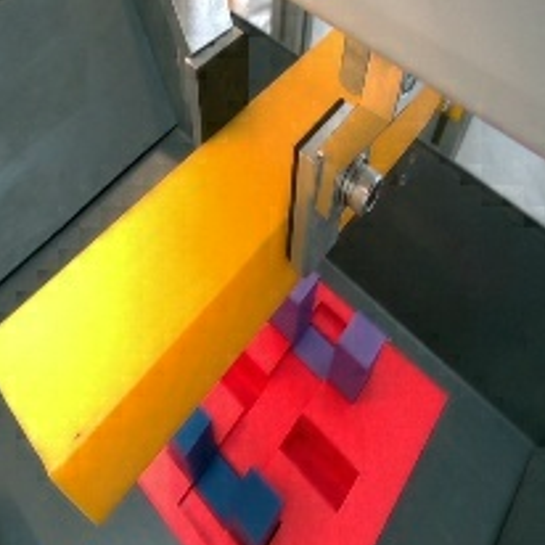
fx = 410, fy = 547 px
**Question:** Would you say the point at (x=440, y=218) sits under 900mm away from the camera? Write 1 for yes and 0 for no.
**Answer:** 1

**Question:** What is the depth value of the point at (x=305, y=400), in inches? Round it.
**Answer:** About 15in from the camera.

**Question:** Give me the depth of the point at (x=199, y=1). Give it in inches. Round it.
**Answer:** The camera is 5in from the point at (x=199, y=1).

